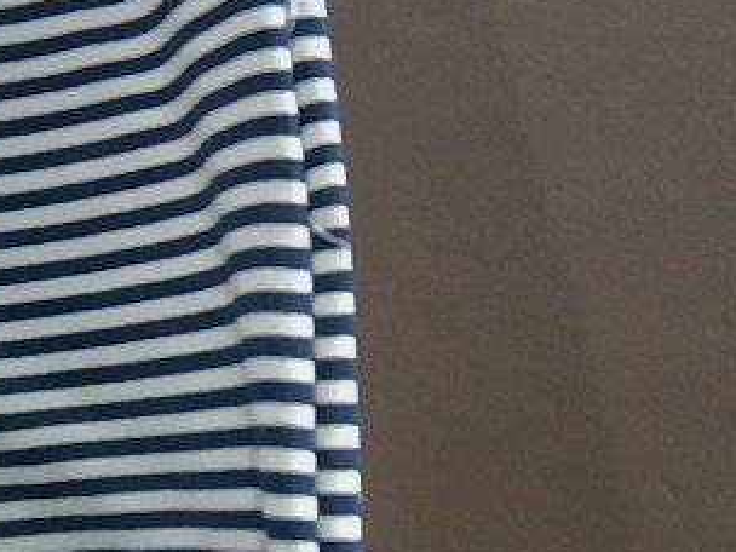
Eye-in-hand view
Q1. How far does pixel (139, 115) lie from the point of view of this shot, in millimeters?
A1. 195 millimeters.

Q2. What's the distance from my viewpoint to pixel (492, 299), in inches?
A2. 7.6 inches.

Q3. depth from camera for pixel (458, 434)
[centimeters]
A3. 19.2 centimeters.

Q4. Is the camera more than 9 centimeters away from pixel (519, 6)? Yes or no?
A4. Yes.

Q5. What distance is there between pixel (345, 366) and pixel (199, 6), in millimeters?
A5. 65 millimeters.

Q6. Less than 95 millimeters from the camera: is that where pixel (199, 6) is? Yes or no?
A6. No.

